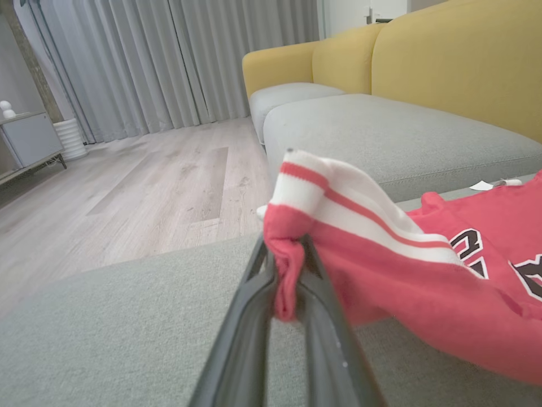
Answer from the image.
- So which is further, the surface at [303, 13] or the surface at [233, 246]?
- The surface at [303, 13]
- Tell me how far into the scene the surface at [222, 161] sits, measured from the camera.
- ~190 cm
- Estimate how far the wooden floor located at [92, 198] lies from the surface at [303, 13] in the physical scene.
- ~289 cm
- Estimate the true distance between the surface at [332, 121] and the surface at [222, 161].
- ~118 cm
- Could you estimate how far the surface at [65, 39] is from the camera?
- ~295 cm
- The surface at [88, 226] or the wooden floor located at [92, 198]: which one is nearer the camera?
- The surface at [88, 226]
